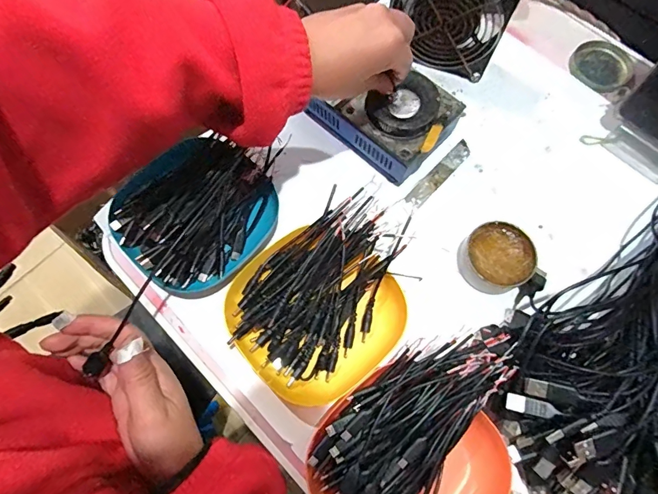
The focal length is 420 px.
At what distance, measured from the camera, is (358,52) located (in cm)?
31.1

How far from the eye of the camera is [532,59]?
0.49 metres

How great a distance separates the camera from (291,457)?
0.34 m

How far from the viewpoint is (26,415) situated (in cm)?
24.4

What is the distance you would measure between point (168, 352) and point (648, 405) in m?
0.47

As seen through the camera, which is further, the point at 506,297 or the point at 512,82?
the point at 512,82

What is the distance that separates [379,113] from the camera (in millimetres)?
404

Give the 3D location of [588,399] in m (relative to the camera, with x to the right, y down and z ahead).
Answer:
(0.187, 0.109, 0.304)

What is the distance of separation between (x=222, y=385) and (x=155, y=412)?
3.41 inches

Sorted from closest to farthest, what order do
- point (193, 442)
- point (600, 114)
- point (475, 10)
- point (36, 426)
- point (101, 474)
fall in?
point (36, 426) < point (101, 474) < point (193, 442) < point (475, 10) < point (600, 114)

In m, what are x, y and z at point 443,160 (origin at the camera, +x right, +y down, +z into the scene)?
(0.121, -0.091, 0.446)

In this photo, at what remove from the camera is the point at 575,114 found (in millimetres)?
467

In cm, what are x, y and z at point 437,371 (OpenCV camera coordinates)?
(8.6, 9.9, 33.6)

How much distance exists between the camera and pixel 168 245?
38.7cm

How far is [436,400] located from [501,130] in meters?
0.30

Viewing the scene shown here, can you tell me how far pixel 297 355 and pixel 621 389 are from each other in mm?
246

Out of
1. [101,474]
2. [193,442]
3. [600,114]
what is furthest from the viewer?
[600,114]

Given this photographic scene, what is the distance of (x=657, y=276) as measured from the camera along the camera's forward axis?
35.2 centimetres

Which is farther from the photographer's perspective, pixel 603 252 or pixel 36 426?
pixel 603 252

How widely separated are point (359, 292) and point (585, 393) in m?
0.19

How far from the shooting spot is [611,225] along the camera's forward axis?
1.382ft

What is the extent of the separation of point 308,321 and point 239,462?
0.12 m

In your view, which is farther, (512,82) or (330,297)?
(512,82)
